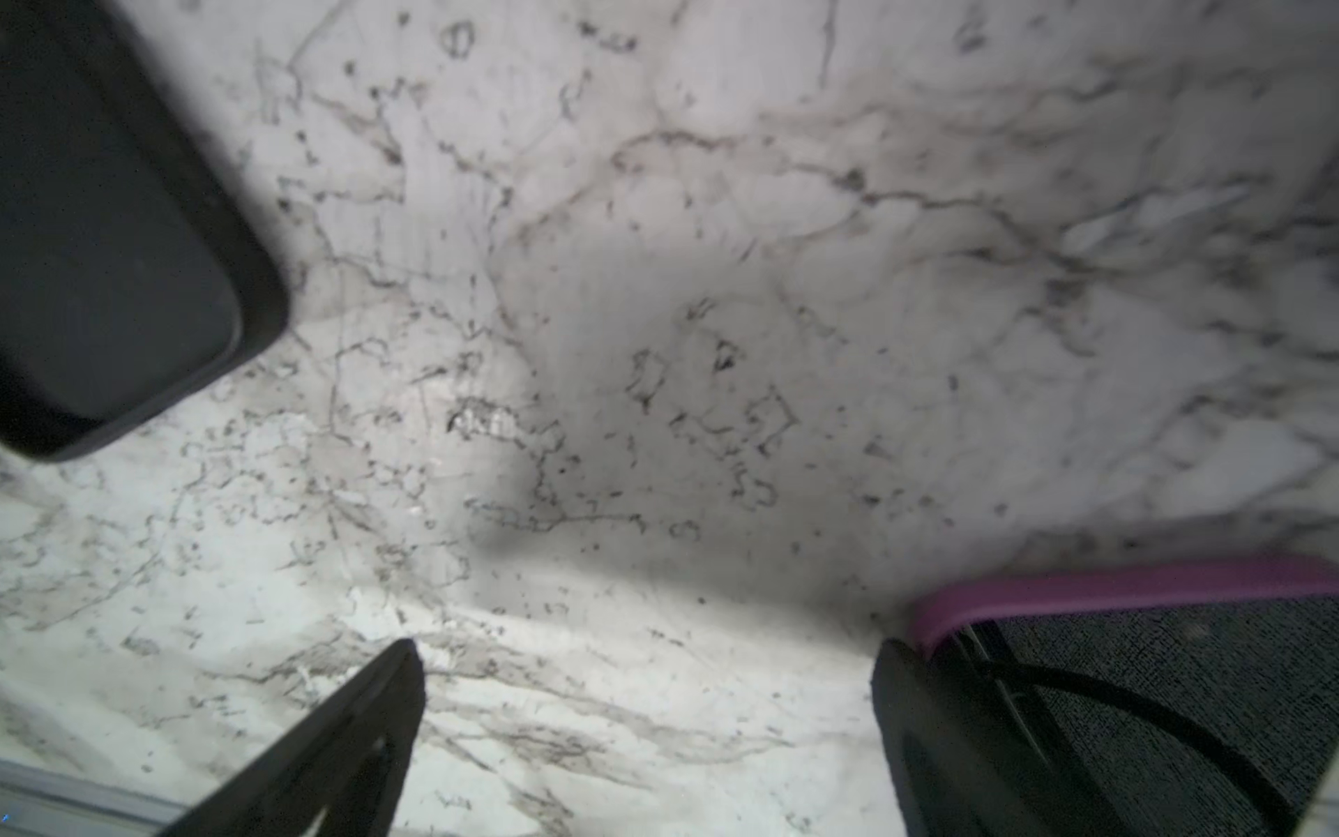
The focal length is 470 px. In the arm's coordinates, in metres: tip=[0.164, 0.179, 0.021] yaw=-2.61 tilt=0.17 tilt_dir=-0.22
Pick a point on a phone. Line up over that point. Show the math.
Phone: at (1123, 580)
Spot straight below the gripper: (651, 626)
Error right in the image ~ 0.088 m
Error up in the image ~ 0.021 m
Image right, in the arm's axes = (cos(yaw), sin(yaw)) = (cos(-2.61), sin(-2.61)) = (-0.862, -0.507)
Image up, in the arm's axes = (-sin(yaw), cos(yaw)) = (0.507, -0.862)
Move = error right * image right + error up * image up = 0.088 * (-0.862, -0.507) + 0.021 * (0.507, -0.862) = (-0.065, -0.063) m
New position = tip + move = (0.164, 0.179) + (-0.065, -0.063) = (0.099, 0.116) m
Distance to move = sqrt((-0.065)**2 + (-0.063)**2) = 0.091 m
Lined up before moving (within 0.02 m)? 0.091 >= 0.02, so no
